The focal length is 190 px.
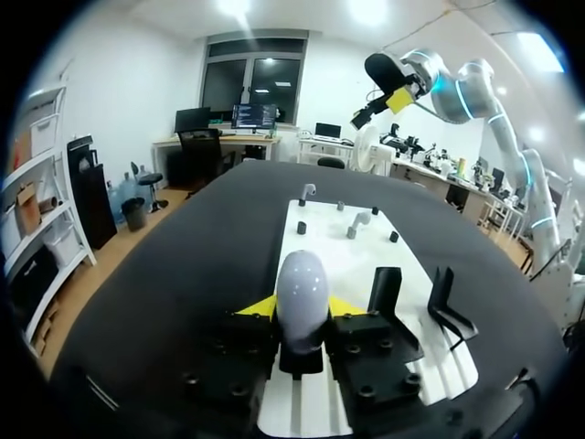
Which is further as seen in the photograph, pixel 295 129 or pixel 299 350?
pixel 295 129

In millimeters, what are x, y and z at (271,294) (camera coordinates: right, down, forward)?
(-24, 57, 148)

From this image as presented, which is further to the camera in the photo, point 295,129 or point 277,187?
point 295,129

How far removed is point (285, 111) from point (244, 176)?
257.2 centimetres

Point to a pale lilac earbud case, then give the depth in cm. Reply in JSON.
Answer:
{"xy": [302, 289], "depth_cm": 7.7}

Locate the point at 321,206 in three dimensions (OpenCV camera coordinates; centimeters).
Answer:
(3.2, -2.8, 30.5)

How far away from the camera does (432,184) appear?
4.187ft

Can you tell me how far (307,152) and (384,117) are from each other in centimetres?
125.2

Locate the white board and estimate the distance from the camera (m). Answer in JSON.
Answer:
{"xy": [320, 234], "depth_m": 0.227}

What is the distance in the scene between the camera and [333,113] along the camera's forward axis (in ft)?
7.772

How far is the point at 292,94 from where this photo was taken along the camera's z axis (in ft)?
7.758

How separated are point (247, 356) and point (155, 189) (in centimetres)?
298.4

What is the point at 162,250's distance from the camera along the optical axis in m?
0.171

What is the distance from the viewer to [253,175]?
458mm

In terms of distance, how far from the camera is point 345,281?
160 millimetres

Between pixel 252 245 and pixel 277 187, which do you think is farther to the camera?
pixel 277 187

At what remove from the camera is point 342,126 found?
8.005 feet

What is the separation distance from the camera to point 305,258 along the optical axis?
0.088 meters

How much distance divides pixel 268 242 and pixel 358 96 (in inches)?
111.68
